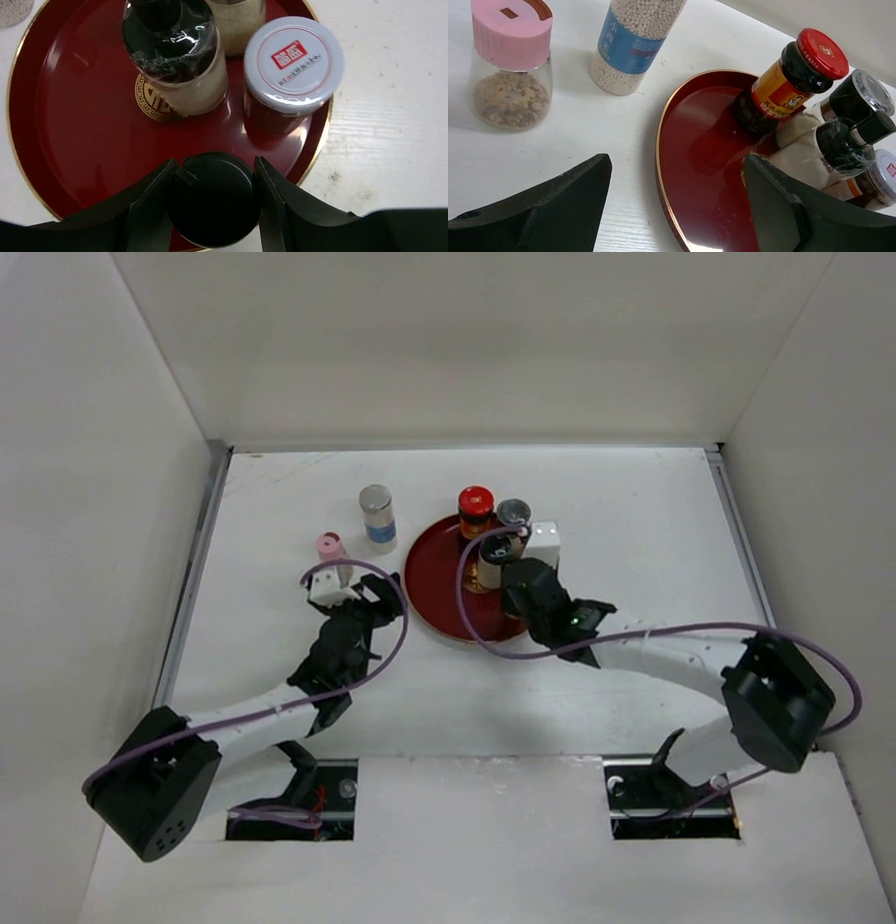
Prompt: Give the horizontal offset in the image from the fingertips to the plate at (698, 162). (in cm) Positive means left.
Response: -2

